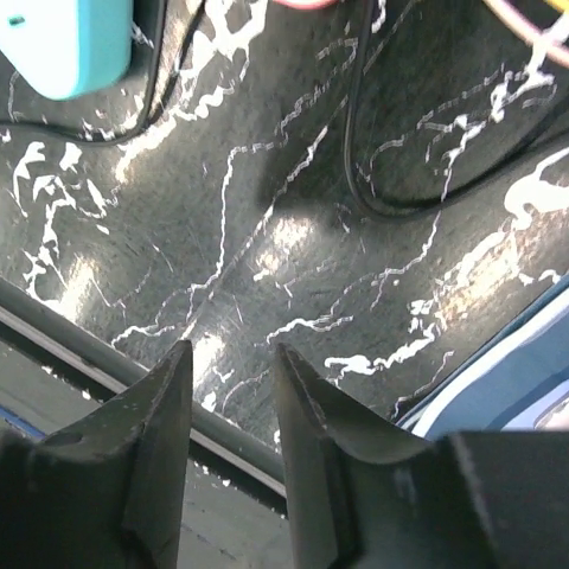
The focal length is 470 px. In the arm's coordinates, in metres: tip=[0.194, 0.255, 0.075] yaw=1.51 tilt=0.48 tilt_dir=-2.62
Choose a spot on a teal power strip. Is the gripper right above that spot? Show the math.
Teal power strip: pixel (70, 46)
Where the gripper would land: (275, 268)
Gap right in the image ≈ -0.062 m
Gap up in the image ≈ 0.087 m
Image right, in the arm's axes = (cos(yaw), sin(yaw)) = (cos(1.51), sin(1.51)) = (0.061, 0.998)
Image up, in the arm's axes = (-sin(yaw), cos(yaw)) = (-0.998, 0.061)
Move = gap right × image right + gap up × image up = -0.062 × (0.061, 0.998) + 0.087 × (-0.998, 0.061) = (-0.091, -0.057) m
Goal = tip + move = (0.194, 0.255) + (-0.091, -0.057) = (0.103, 0.198) m
Length of the move = √((-0.091)² + (-0.057)²) = 0.107 m
Lined up (within 0.02 m)? 0.107 ≥ 0.02, so no
